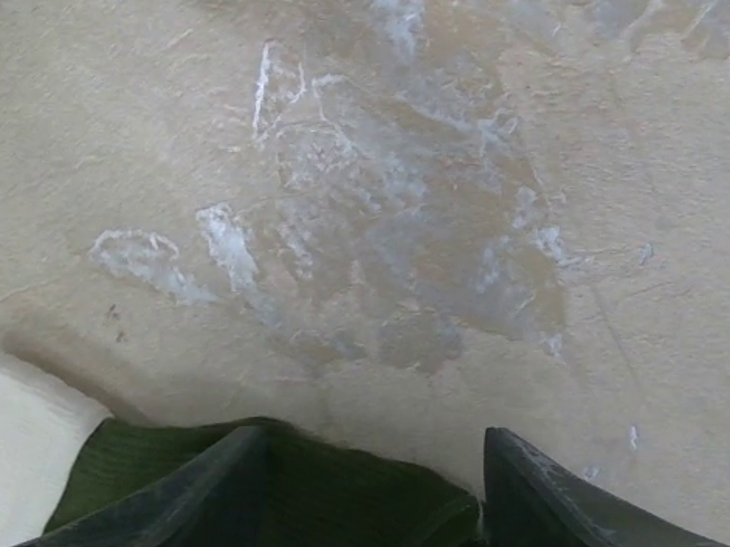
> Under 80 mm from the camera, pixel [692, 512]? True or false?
false
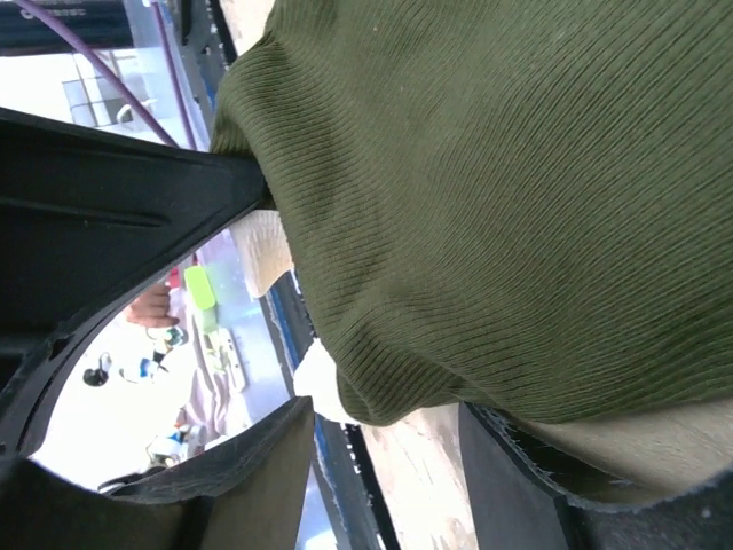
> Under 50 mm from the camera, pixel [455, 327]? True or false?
false
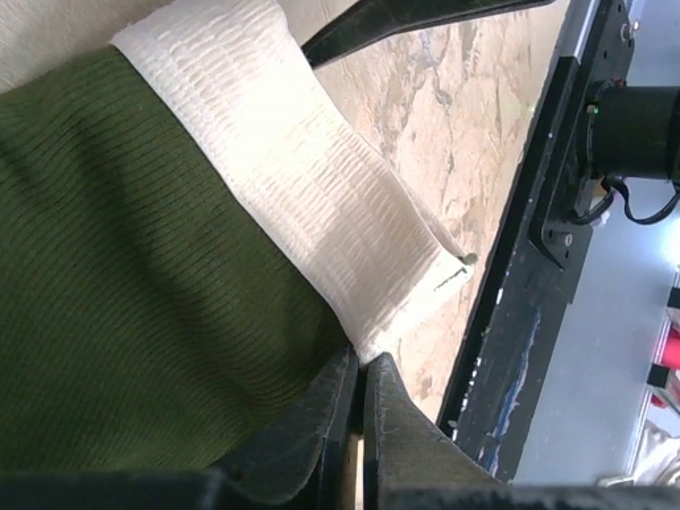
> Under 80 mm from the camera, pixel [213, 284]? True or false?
false
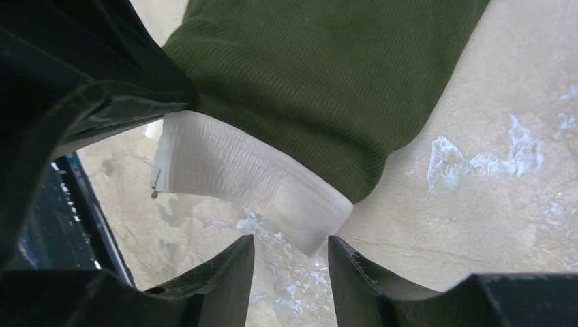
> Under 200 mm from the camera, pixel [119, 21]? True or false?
true
